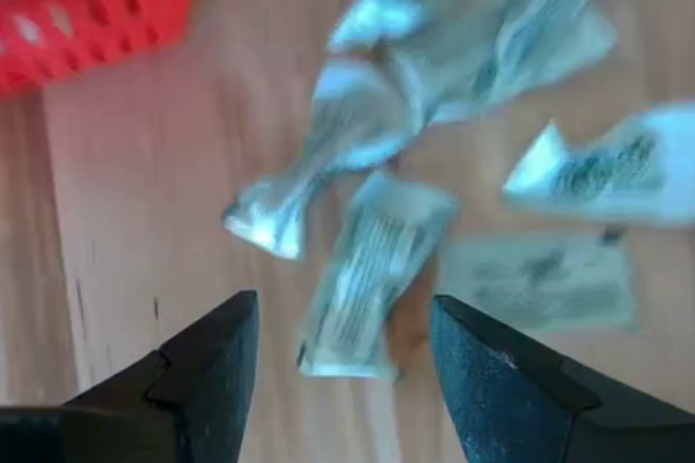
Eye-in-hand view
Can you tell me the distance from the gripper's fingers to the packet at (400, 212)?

4.2 centimetres

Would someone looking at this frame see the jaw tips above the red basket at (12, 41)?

no

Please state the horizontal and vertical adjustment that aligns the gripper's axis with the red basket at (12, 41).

7.3 centimetres left; 6.1 centimetres up

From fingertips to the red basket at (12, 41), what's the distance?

9.6 centimetres

